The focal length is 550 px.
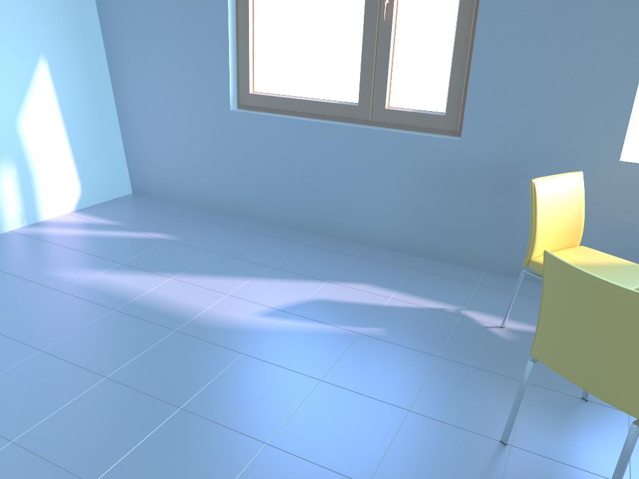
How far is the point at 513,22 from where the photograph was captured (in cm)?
264

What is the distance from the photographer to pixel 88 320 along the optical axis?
8.05 ft

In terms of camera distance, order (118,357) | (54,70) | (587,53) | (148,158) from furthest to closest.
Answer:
(148,158)
(54,70)
(587,53)
(118,357)

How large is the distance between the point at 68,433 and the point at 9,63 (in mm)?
2423

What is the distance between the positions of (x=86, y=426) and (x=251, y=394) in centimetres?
56

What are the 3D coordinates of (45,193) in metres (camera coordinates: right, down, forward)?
(-1.75, -0.30, 3.54)

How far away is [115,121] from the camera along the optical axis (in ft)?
13.0

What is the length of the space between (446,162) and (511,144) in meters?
0.35

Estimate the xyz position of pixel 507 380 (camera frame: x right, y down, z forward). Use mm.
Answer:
(736, 551, 2165)

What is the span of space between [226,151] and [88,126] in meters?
0.99

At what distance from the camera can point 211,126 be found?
364 centimetres

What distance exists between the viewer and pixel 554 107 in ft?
8.79

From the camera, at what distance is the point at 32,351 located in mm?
2216

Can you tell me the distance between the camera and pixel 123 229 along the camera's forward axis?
3.47 m

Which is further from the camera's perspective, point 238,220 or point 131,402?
point 238,220

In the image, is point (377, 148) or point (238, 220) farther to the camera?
point (238, 220)

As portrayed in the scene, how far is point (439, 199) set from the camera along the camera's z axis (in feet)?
10.1

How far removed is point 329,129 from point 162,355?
167cm

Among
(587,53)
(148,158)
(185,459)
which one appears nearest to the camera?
(185,459)

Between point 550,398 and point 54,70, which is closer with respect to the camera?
point 550,398

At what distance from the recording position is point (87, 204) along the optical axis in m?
3.83

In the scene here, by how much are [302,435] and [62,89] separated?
2.86 m

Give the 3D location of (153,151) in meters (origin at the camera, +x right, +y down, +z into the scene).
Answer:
(-1.18, -0.62, 3.94)
